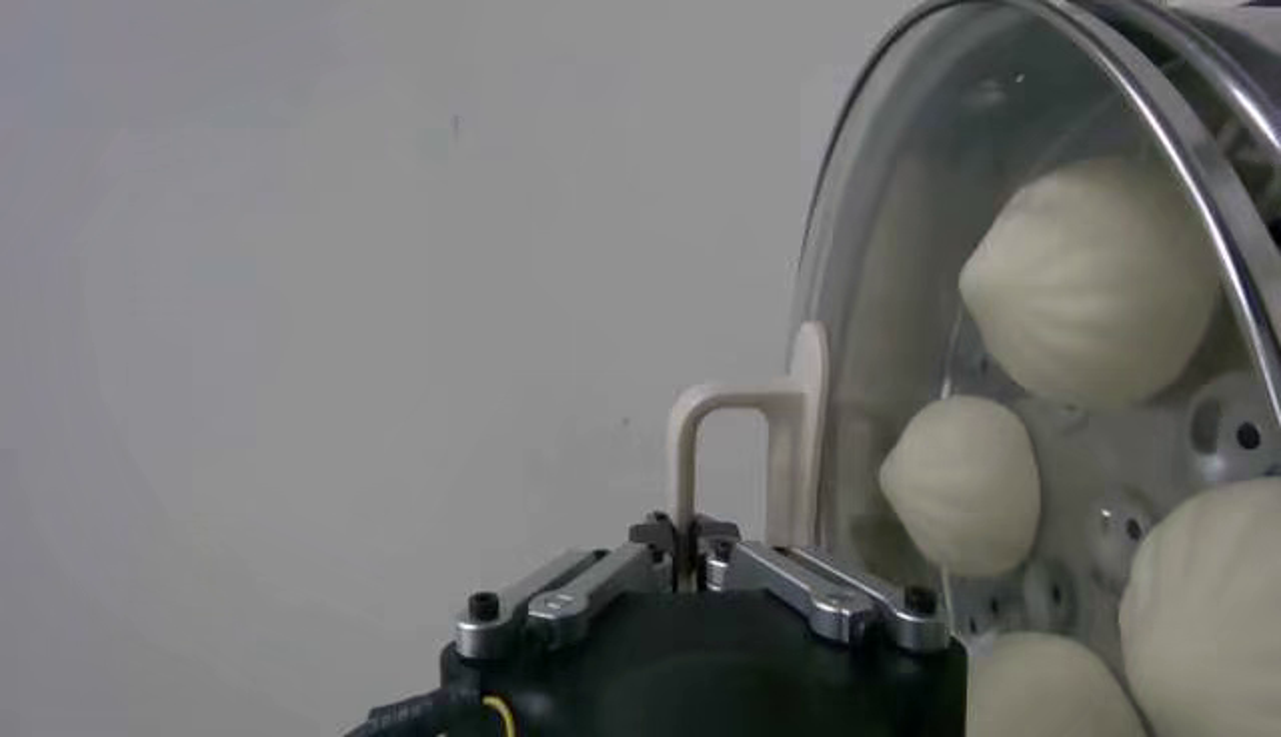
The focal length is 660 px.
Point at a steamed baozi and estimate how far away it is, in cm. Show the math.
Position in the image: (1087, 275)
Edge pixels: (1041, 179), (1149, 396)
Size in the image = sqrt((1149 - 1041)^2 + (396 - 179)^2) = 242 px
Real size ≈ 7.6 cm
Depth = focal length * real size / size in the image = 660 * 7.6 / 242 = 20.7 cm
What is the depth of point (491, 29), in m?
0.496
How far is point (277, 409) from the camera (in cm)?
52.1
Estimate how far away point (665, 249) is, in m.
0.516
